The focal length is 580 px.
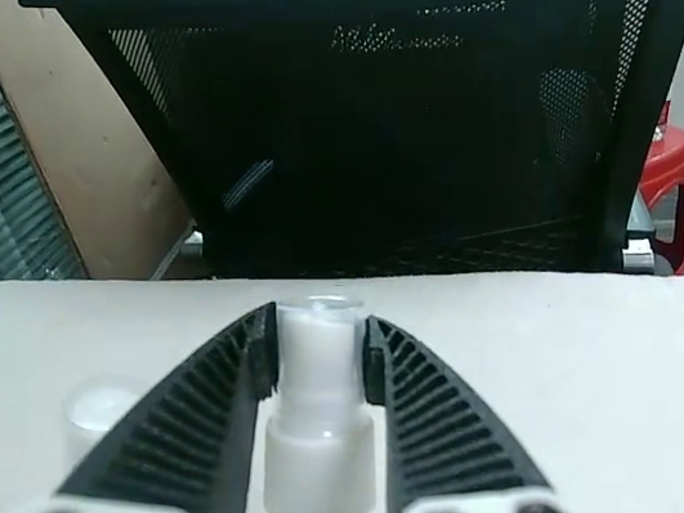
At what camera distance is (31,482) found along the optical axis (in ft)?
0.98

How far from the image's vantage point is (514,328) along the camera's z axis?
1.157ft

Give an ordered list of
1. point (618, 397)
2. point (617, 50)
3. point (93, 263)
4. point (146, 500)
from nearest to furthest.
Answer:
point (146, 500) → point (618, 397) → point (617, 50) → point (93, 263)

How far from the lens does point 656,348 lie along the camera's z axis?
321mm

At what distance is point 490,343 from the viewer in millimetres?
344

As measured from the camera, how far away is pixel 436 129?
1.473ft

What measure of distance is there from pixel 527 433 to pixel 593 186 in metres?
0.27

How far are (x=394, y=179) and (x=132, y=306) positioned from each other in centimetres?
23.4

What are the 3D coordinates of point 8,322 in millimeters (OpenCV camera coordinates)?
(-253, 50, 442)

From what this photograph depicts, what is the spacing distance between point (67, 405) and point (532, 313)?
28.9 cm

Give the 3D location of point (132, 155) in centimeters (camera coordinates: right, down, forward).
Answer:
(-44.6, -21.5, 124.3)

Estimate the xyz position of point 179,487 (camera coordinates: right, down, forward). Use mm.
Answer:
(-24, 35, 87)

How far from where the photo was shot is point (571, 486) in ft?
0.84

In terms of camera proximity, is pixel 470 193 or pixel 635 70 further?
pixel 470 193

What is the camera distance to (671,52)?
375 mm

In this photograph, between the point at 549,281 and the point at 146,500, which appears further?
the point at 549,281

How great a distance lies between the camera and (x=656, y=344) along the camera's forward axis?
324 millimetres

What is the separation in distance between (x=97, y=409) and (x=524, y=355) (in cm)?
25.1

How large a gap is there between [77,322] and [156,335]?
7.2cm

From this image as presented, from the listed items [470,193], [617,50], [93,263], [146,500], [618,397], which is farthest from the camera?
[93,263]

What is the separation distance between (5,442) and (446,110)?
1.178ft

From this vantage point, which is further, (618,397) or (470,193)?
(470,193)

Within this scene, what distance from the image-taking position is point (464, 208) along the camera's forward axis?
19.82 inches
